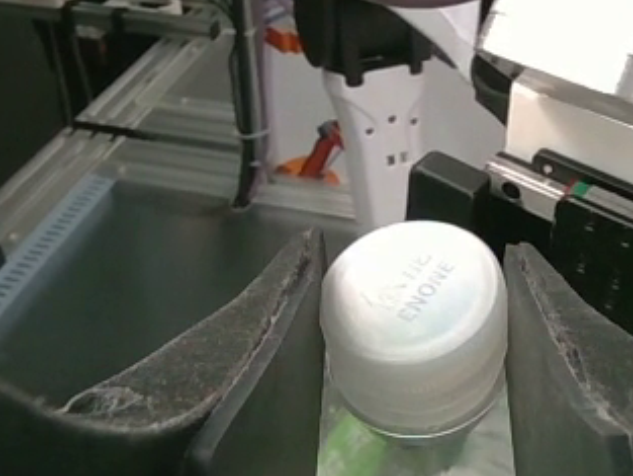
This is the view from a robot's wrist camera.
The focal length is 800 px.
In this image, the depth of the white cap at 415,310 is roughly 13 cm.
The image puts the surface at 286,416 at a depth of 10 cm.
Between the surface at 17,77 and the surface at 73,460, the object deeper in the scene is the surface at 17,77.
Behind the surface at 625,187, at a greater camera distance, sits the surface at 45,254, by 73 cm.
